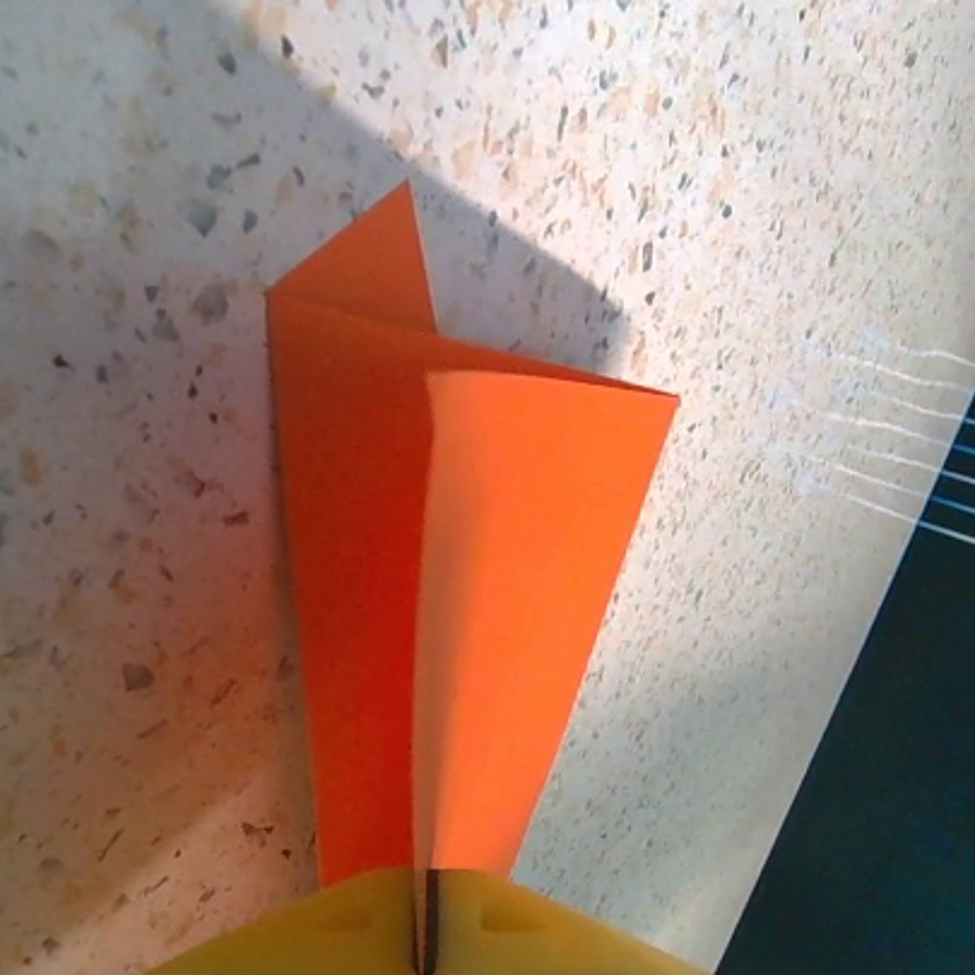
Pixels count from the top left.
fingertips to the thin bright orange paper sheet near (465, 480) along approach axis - 2.6 centimeters
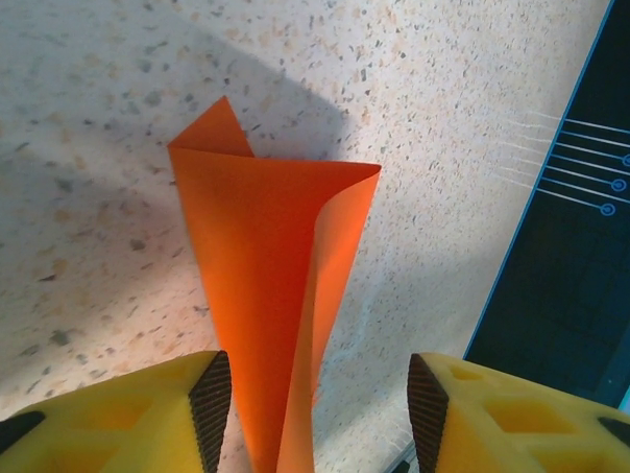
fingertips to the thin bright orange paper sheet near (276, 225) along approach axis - 2.5 centimeters
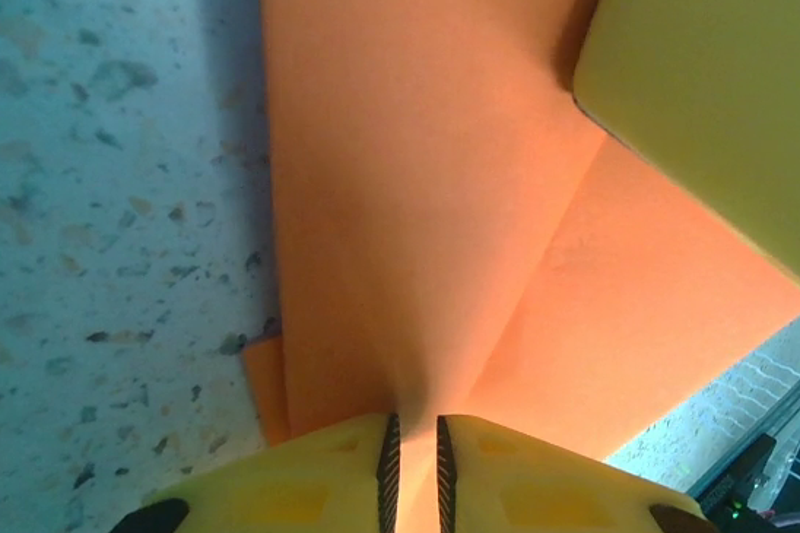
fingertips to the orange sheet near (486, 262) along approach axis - 0.8 centimeters
